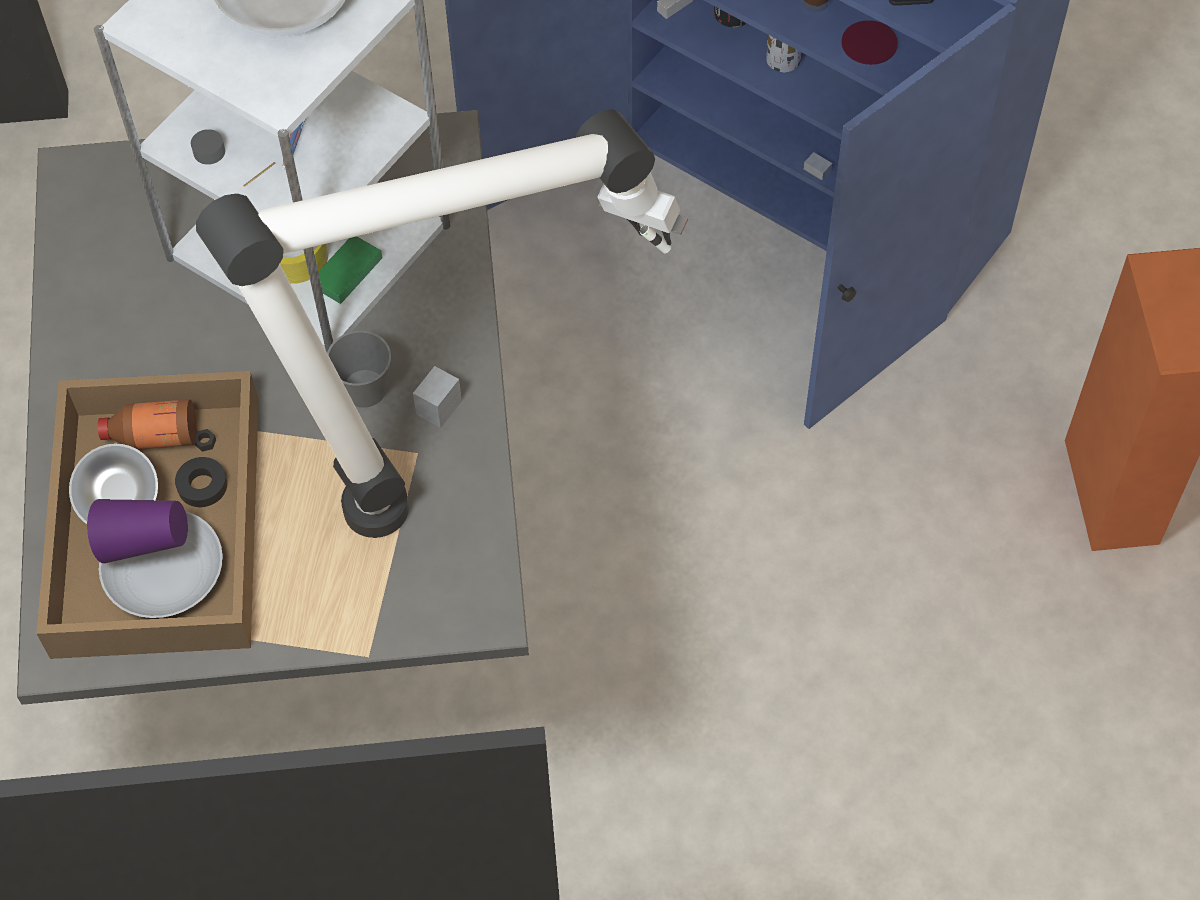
please estimate depth for the cylinder near (208,146)
Roughly is fine.
2.9 metres
the depth at pixel (246,557)? Roughly is fine.
2.8 metres
What's the distance to the block near (437,397) from the camera position? Roughly is fine.
2.9 metres
How far away from the viewer does the nut near (205,435) sit? Roughly is fine.
3.0 metres
Tell me if pixel (239,413) is nearer to the camera than 7 metres.
yes
Camera distance of pixel (853,313)? Roughly is fine.
3.8 metres
Estimate depth: pixel (227,80). Roughly is fine.
2.7 metres
How far does pixel (164,696) lie from the point of view of this shot? Roughly is fine.
3.7 metres
